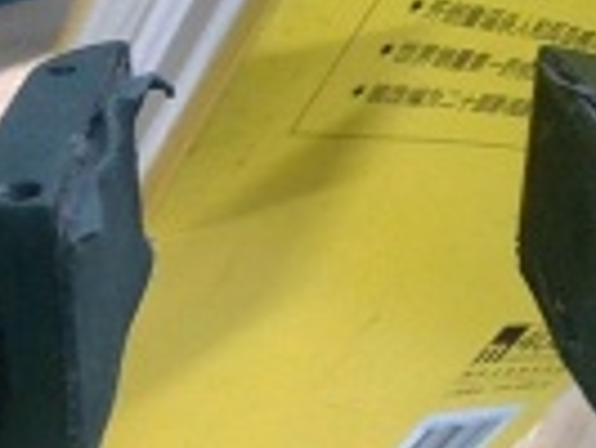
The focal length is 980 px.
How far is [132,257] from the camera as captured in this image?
0.100 metres

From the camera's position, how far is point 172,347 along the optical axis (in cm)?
14.0

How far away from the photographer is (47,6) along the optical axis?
0.324 m

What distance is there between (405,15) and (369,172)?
27 mm

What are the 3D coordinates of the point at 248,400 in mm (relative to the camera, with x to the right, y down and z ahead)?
(-8, 29, 167)

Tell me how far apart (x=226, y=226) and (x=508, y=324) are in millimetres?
87

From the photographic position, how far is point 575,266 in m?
0.096

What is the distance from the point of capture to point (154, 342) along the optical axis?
13.5 cm

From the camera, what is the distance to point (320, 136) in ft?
0.415

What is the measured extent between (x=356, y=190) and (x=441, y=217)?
2.2cm

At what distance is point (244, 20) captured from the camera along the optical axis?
0.108m

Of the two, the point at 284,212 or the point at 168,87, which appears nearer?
the point at 168,87

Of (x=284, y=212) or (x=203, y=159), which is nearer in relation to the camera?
(x=203, y=159)

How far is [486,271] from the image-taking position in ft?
0.573

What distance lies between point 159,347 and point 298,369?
0.123ft

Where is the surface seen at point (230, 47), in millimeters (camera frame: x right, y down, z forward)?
(-7, -20, 107)

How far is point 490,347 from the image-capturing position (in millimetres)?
198

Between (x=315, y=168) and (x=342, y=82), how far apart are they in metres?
0.014

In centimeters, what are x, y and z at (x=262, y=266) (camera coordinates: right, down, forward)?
(-0.5, 0.6, 13.9)
